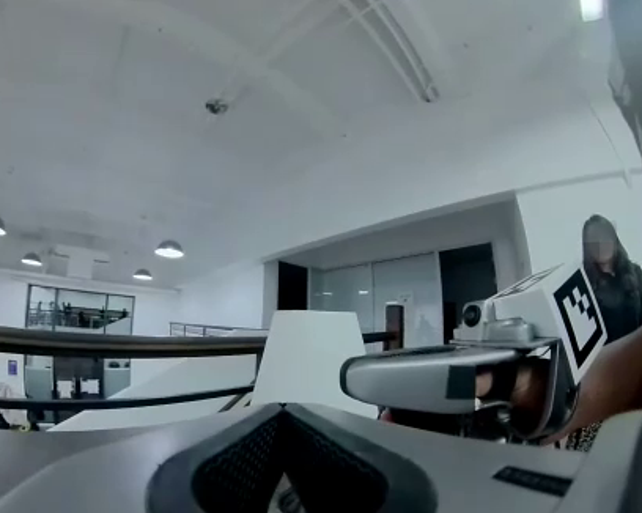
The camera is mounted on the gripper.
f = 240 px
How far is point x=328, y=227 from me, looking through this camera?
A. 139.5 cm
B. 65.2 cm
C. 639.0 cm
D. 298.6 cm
D. 298.6 cm
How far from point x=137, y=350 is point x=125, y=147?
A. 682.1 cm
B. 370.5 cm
B. 370.5 cm
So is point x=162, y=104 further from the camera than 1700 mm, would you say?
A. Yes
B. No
A. Yes
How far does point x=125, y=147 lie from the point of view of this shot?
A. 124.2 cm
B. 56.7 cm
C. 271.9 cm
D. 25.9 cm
C. 271.9 cm
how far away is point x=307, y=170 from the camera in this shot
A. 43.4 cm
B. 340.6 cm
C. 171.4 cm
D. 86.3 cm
B. 340.6 cm
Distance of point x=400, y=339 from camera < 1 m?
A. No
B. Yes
A. No
